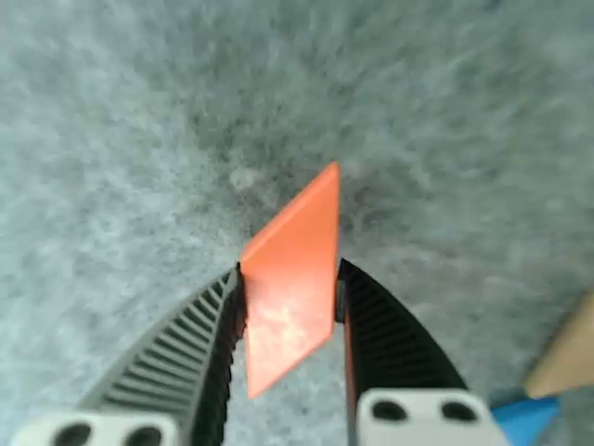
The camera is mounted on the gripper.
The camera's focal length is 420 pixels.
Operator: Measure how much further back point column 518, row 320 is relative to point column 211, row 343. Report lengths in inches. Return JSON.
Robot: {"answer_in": 2.4}
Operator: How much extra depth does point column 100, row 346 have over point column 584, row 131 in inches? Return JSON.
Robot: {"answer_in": 1.0}
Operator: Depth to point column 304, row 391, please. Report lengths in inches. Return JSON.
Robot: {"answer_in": 6.5}
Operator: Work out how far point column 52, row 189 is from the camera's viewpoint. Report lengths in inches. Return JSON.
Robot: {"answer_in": 4.9}
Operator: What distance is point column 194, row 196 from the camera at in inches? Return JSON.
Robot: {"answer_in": 5.0}
